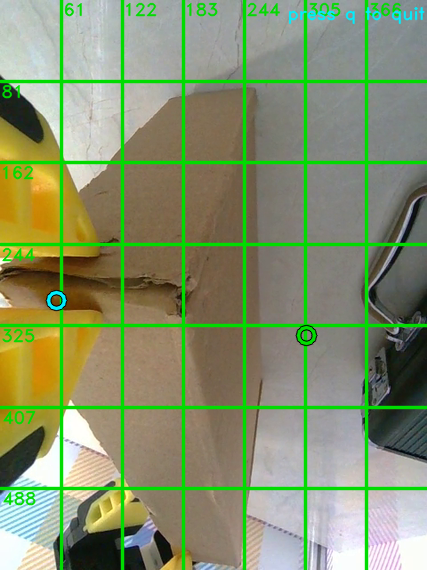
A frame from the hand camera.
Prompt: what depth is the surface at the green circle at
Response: 30.5 cm.

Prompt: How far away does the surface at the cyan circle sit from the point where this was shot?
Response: 9.0 cm.

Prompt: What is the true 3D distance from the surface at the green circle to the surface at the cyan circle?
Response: 25.2 cm.

